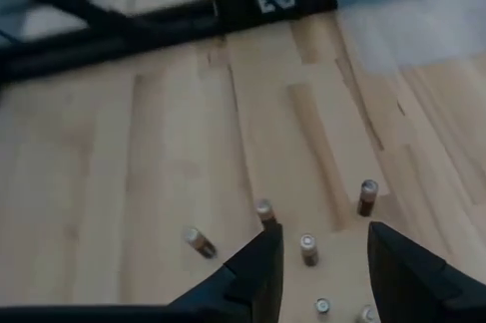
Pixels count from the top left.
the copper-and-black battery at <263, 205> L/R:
Left.
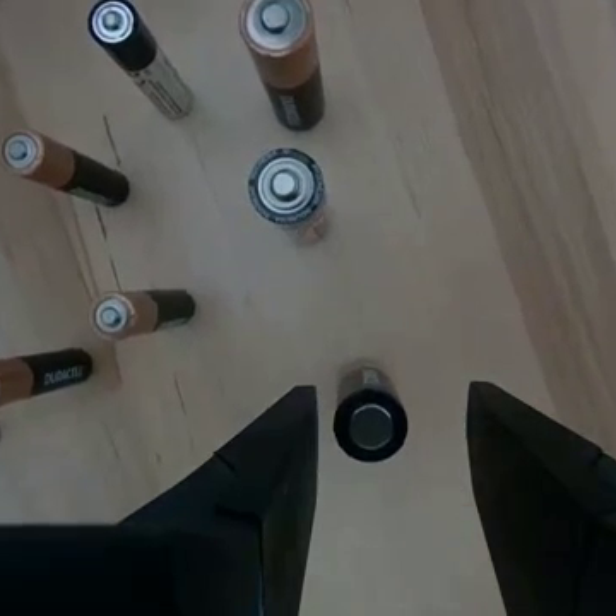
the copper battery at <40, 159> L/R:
Left.
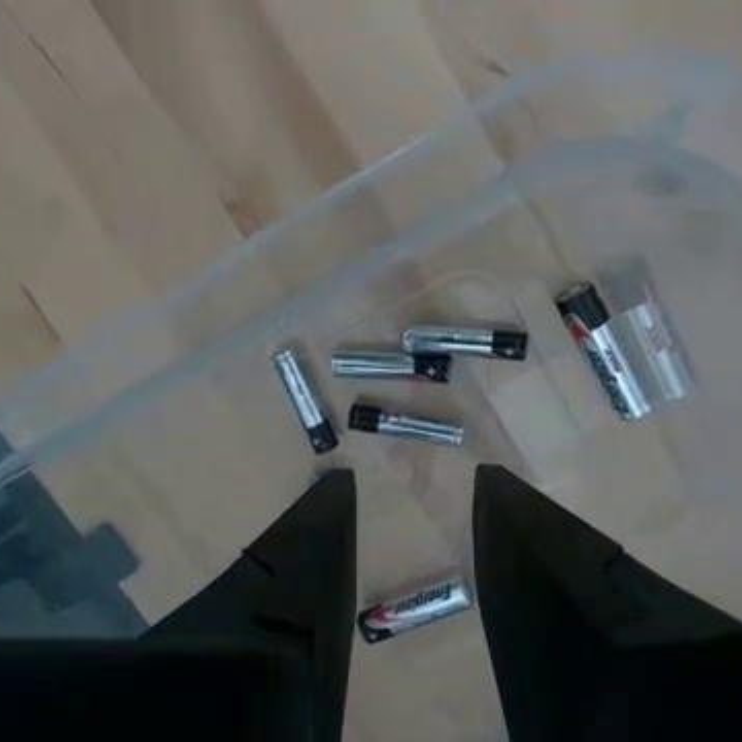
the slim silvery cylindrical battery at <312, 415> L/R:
Left.
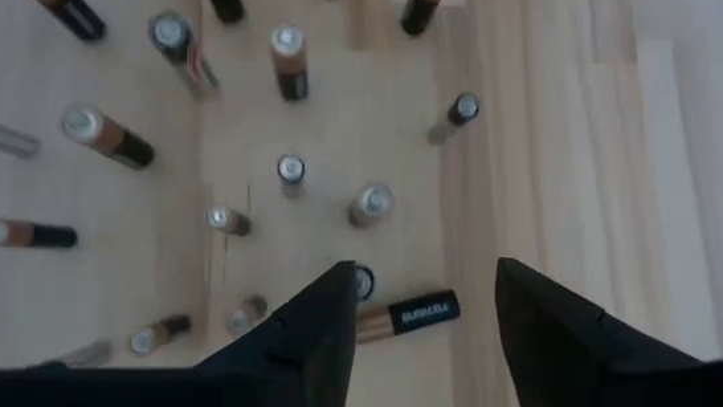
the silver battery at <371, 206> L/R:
Left.
